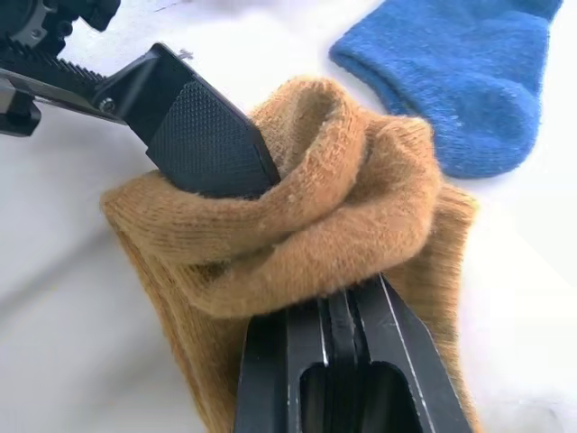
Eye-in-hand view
[INFO] pixel (347, 223) depth estimate: 6.4 cm
[INFO] pixel (132, 111) z-depth: 10.4 cm
[INFO] estimated depth of pixel (225, 43): 16.3 cm
[INFO] distance pixel (321, 228) to pixel (347, 223): 0.5 cm
[INFO] pixel (203, 345) distance from viewpoint: 7.6 cm
[INFO] pixel (321, 228) z distance from camera: 6.4 cm
